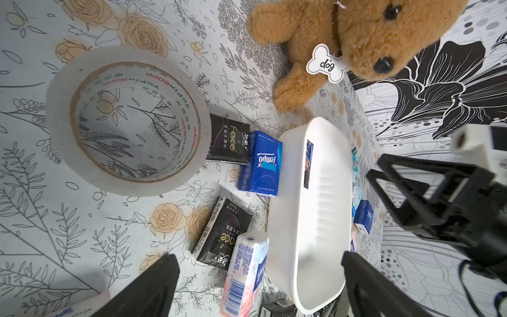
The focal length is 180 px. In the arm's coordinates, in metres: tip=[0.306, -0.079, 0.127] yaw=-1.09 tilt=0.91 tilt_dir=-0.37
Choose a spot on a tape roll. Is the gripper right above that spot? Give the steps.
Tape roll: at (129, 124)
Where the gripper would land: (175, 220)
Offset right in the picture: about -0.041 m
Offset up in the picture: about 0.085 m
Picture right, in the arm's axes = (cos(yaw), sin(yaw)) = (cos(-1.09), sin(-1.09)) = (0.462, -0.887)
Picture up, in the arm's axes = (-sin(yaw), cos(yaw)) = (0.887, 0.462)
Move = offset right * picture right + offset up * picture up = -0.041 * (0.462, -0.887) + 0.085 * (0.887, 0.462) = (0.056, 0.076) m
New position = tip + move = (0.306, -0.079) + (0.056, 0.076) = (0.362, -0.003) m
Length of the move = sqrt(0.056^2 + 0.076^2) = 0.094 m
Lined up (within 0.02 m)? 0.094 >= 0.02, so no
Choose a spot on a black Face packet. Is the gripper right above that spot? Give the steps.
Black Face packet: at (229, 131)
Where the gripper would land: (175, 220)
Offset right in the picture: about 0.047 m
Offset up in the picture: about 0.088 m
Picture right, in the arm's axes = (cos(yaw), sin(yaw)) = (cos(-1.09), sin(-1.09)) = (0.462, -0.887)
Picture up, in the arm's axes = (-sin(yaw), cos(yaw)) = (0.887, 0.462)
Move = offset right * picture right + offset up * picture up = 0.047 * (0.462, -0.887) + 0.088 * (0.887, 0.462) = (0.100, -0.001) m
New position = tip + move = (0.306, -0.079) + (0.100, -0.001) = (0.406, -0.080) m
Length of the move = sqrt(0.100^2 + (-0.001)^2) = 0.100 m
Lined up (within 0.02 m)? 0.100 >= 0.02, so no
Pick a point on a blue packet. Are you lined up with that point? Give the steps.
Blue packet: at (259, 174)
Where the gripper would land: (175, 220)
Offset right in the picture: about 0.089 m
Offset up in the picture: about 0.043 m
Picture right, in the arm's axes = (cos(yaw), sin(yaw)) = (cos(-1.09), sin(-1.09)) = (0.462, -0.887)
Picture up, in the arm's axes = (-sin(yaw), cos(yaw)) = (0.887, 0.462)
Move = offset right * picture right + offset up * picture up = 0.089 * (0.462, -0.887) + 0.043 * (0.887, 0.462) = (0.079, -0.059) m
New position = tip + move = (0.306, -0.079) + (0.079, -0.059) = (0.385, -0.138) m
Length of the move = sqrt(0.079^2 + (-0.059)^2) = 0.099 m
Lined up (within 0.02 m)? 0.099 >= 0.02, so no
